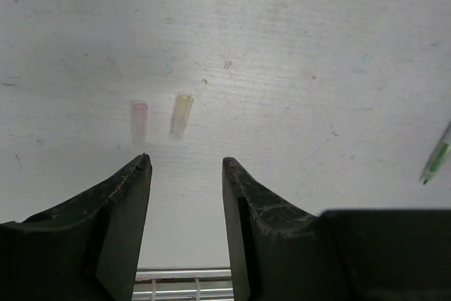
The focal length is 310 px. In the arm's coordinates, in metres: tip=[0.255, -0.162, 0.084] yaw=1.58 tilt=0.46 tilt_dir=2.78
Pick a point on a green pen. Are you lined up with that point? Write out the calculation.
Green pen: at (439, 159)
Where the gripper would land: (170, 105)
Gap right in the image: about 0.241 m
Gap up in the image: about -0.067 m
Image right, in the arm's axes = (cos(yaw), sin(yaw)) = (cos(1.58), sin(1.58)) = (-0.009, 1.000)
Image up, in the arm's axes = (-sin(yaw), cos(yaw)) = (-1.000, -0.009)
Move = gap right * image right + gap up * image up = 0.241 * (-0.009, 1.000) + (-0.067) * (-1.000, -0.009) = (0.065, 0.242) m
Goal = tip + move = (0.255, -0.162) + (0.065, 0.242) = (0.320, 0.080) m
Distance to move = sqrt(0.065^2 + 0.242^2) = 0.251 m
Lined up (within 0.02 m)? 0.251 >= 0.02, so no
